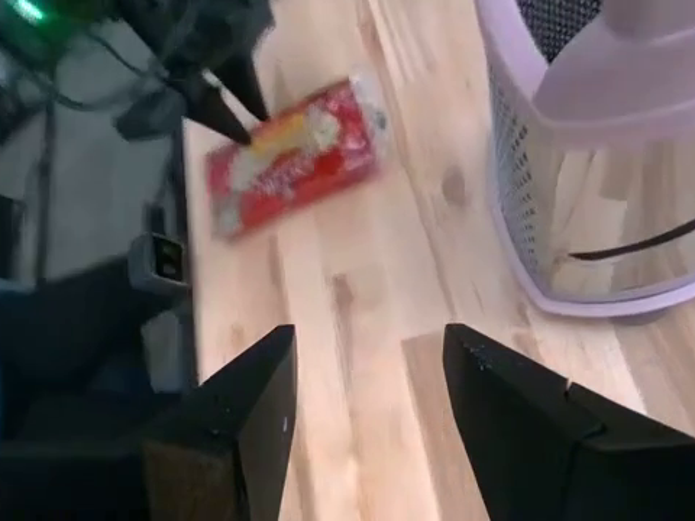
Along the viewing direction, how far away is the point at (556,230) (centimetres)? Approximately 20.1 cm
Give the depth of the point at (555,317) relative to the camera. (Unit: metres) Approximately 0.305 m
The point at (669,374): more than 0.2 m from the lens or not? Yes
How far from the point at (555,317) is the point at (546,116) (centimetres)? Approximately 20.2 cm
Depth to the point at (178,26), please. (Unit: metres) Approximately 0.320 m
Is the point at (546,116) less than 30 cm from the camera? Yes
